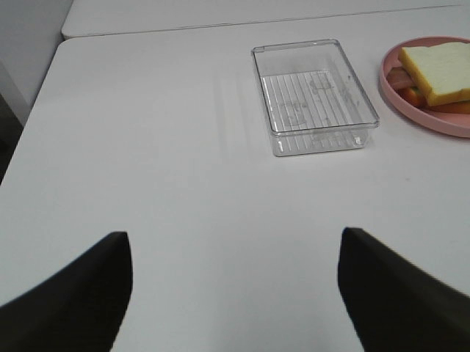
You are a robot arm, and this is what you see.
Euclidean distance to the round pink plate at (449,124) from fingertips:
44.9cm
